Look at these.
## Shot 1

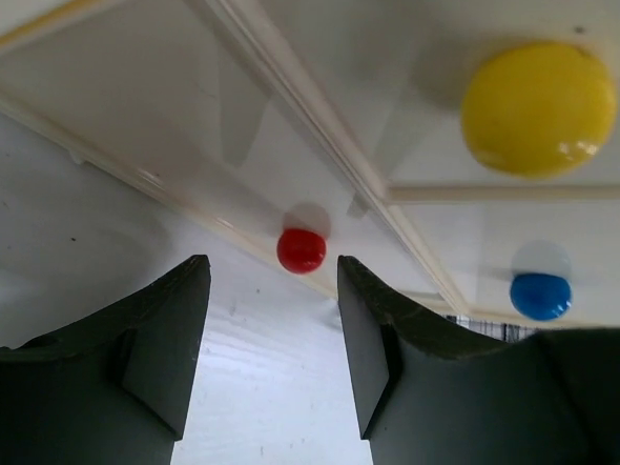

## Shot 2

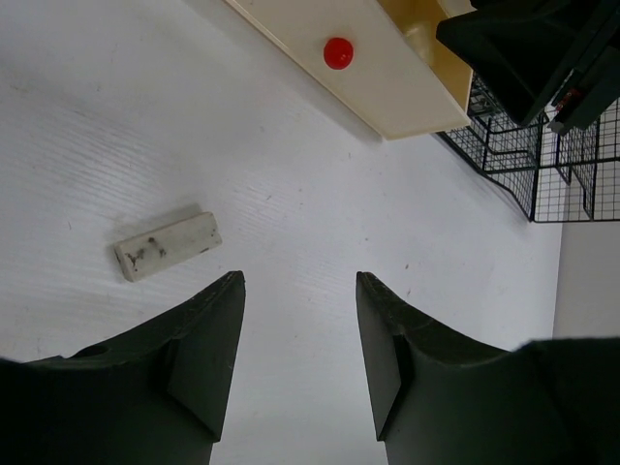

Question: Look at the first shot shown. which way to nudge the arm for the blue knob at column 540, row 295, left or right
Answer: Right.

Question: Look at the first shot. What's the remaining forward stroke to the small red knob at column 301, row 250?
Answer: 6 mm.

